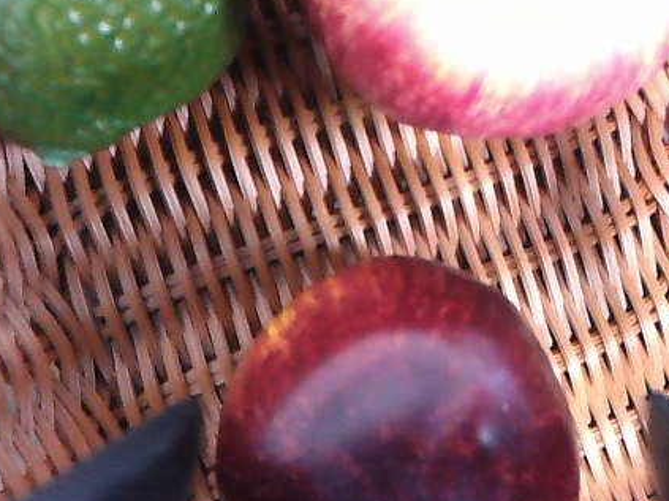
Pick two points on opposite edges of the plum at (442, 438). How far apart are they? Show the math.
Actual span ≈ 5.4 cm
Opposite edges: (219, 438), (574, 438)
Apparent span = 574 - 219 = 355 px
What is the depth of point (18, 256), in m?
0.14
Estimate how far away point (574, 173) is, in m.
0.17
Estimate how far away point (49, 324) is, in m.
0.14
